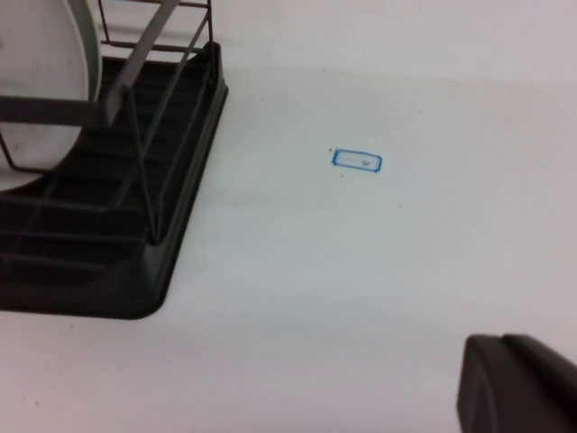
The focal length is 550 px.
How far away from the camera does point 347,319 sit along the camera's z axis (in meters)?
0.32

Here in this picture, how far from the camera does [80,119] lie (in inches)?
8.98

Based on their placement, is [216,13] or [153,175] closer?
[153,175]

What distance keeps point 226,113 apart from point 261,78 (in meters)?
0.07

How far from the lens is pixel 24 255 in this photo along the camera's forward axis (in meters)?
0.29

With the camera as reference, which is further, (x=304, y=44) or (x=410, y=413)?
(x=304, y=44)

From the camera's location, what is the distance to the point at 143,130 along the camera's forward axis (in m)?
0.43

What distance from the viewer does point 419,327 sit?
318mm

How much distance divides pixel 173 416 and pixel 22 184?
0.608 ft

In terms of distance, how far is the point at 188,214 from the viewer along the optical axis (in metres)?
0.37

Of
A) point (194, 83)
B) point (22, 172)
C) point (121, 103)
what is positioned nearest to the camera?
point (121, 103)

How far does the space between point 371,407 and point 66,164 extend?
24.8 cm

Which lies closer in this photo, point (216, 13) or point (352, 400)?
point (352, 400)

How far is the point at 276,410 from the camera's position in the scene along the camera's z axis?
10.75 inches

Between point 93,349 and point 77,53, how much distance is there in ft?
0.55

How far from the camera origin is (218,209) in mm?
382

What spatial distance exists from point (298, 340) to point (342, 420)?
0.05m

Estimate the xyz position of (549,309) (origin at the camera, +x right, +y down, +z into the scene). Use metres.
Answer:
(0.160, 0.050, 0.336)

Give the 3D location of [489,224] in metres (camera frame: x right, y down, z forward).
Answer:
(0.145, -0.003, 0.393)

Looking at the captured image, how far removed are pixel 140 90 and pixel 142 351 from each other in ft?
0.87

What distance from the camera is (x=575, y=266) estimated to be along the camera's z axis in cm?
36.5

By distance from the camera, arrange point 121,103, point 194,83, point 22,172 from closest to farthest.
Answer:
point 121,103, point 22,172, point 194,83

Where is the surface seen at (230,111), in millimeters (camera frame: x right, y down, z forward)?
(-50, -103, 484)
